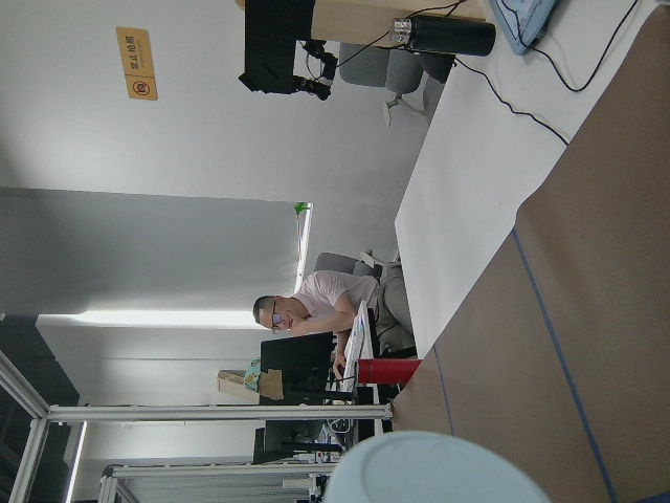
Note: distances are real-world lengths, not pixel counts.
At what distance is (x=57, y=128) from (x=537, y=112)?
276.5 cm

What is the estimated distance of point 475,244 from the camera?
3.672ft

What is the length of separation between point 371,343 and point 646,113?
175.0 centimetres

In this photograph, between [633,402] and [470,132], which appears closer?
[633,402]

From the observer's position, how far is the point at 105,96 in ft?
8.68

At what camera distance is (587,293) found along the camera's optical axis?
0.58m

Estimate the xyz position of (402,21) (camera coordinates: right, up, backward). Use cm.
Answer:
(14.3, 49.3, -104.5)

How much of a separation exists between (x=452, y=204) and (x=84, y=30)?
6.967ft

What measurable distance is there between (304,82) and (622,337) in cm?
95.1

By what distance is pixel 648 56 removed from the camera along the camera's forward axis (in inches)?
19.57

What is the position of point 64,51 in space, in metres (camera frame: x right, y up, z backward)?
(-1.373, 1.000, -2.436)

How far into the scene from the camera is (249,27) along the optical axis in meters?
1.09

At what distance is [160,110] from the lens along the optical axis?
9.000 ft

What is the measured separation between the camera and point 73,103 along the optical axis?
2.66m

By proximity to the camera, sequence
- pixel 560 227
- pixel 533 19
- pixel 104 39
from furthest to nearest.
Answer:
1. pixel 104 39
2. pixel 533 19
3. pixel 560 227

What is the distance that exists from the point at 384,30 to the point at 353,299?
168.7 cm

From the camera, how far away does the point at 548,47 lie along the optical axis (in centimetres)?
85.8

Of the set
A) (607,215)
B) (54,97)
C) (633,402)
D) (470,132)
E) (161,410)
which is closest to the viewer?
(633,402)

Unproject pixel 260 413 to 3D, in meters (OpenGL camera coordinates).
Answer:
(-0.204, -0.439, -1.299)

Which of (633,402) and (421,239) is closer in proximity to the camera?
(633,402)

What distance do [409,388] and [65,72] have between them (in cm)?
242.6

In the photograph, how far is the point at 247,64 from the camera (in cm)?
116.8

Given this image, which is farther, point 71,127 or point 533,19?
point 71,127
